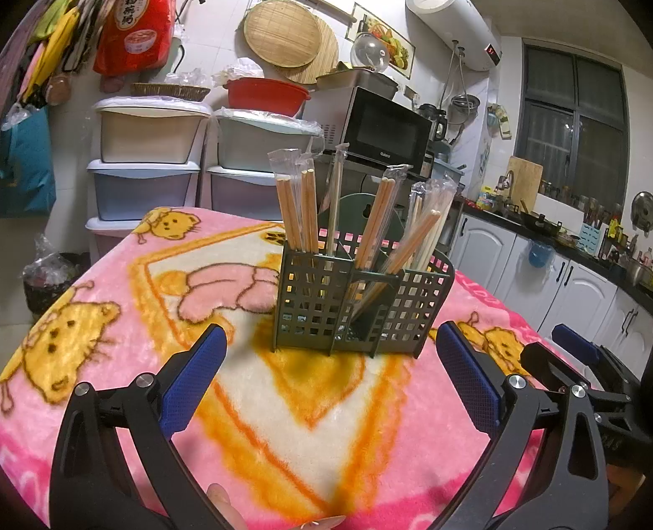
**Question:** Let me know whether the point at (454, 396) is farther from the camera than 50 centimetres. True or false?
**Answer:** False

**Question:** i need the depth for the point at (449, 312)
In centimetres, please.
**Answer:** About 39.6 centimetres

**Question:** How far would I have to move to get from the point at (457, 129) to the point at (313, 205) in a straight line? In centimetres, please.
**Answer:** About 211.2 centimetres

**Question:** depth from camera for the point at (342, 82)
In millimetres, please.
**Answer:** About 830 millimetres

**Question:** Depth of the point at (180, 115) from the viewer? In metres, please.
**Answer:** About 0.515 metres

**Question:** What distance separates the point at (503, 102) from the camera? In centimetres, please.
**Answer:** About 156.3 centimetres

